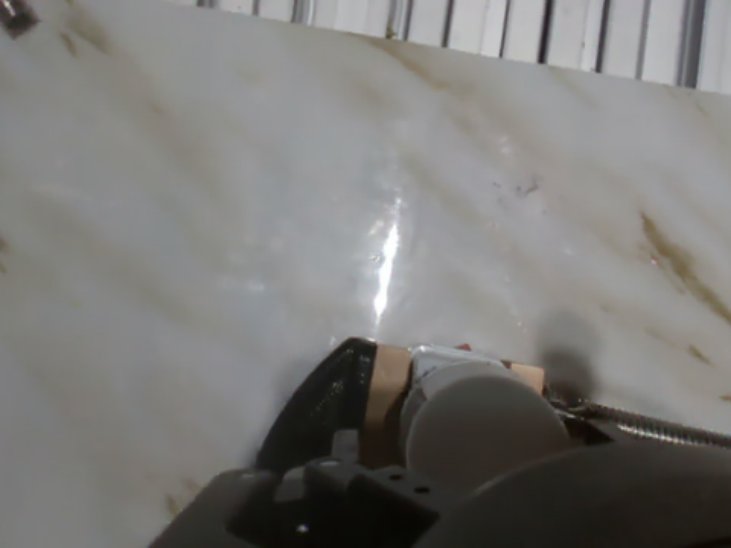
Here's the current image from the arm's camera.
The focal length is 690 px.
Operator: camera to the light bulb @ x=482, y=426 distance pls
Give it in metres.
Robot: 0.194 m
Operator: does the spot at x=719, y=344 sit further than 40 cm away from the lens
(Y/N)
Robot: N
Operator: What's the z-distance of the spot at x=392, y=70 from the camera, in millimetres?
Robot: 322 mm
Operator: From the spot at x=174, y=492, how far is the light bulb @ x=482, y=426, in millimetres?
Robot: 168 mm
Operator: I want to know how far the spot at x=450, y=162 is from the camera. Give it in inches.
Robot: 12.6 in
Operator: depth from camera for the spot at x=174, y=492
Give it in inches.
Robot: 11.9 in
